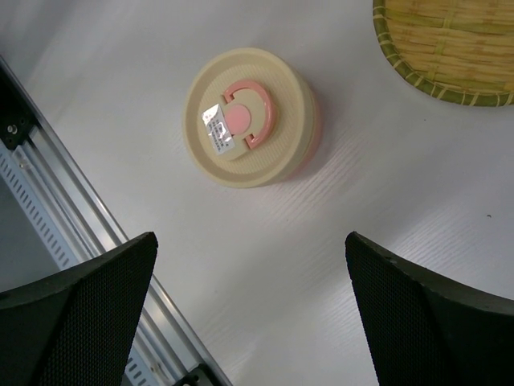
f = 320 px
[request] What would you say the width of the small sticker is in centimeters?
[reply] About 1.9 cm.
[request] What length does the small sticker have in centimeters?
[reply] My estimate is 4.0 cm.
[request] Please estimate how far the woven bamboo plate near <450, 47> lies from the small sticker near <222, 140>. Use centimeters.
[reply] Close to 19.8 cm.
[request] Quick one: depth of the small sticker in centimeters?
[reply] 26.7 cm or so.
